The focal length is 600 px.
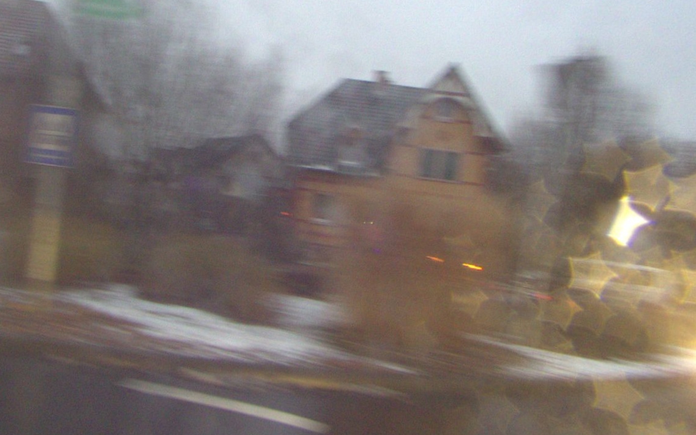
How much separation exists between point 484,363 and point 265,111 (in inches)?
336

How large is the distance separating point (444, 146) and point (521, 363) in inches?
949

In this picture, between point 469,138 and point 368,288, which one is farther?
point 469,138

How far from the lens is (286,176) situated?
14.3 m

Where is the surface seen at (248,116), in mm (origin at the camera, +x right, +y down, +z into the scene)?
(-2142, -2106, 12902)

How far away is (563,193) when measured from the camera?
15798 millimetres

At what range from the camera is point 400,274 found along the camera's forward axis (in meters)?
7.29

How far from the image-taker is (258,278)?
8552 millimetres

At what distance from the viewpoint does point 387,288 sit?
7285 millimetres

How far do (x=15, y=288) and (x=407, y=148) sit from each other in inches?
983

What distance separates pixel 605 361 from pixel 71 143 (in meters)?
7.68

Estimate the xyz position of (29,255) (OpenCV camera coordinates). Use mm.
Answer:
(-4751, 545, 8480)

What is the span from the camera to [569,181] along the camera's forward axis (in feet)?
53.7

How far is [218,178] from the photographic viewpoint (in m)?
13.5

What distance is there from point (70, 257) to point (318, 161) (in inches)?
873

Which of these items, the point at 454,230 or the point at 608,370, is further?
the point at 608,370

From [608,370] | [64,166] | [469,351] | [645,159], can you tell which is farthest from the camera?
[645,159]

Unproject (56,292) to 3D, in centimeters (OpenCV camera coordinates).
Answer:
(-396, 99, 777)

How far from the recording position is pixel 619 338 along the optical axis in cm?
1031

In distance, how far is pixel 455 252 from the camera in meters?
7.32

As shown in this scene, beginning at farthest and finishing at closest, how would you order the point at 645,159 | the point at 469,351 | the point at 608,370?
the point at 645,159
the point at 608,370
the point at 469,351

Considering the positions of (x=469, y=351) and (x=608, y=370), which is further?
(x=608, y=370)

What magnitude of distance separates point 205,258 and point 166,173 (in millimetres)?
4538
